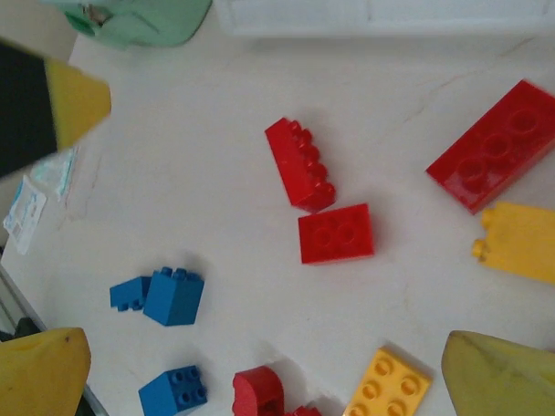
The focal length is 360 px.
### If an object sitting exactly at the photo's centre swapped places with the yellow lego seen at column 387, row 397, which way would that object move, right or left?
Right.

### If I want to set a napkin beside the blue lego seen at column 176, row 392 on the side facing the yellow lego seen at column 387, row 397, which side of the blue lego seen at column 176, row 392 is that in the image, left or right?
Right.

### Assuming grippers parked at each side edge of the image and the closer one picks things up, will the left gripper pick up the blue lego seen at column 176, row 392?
Yes.

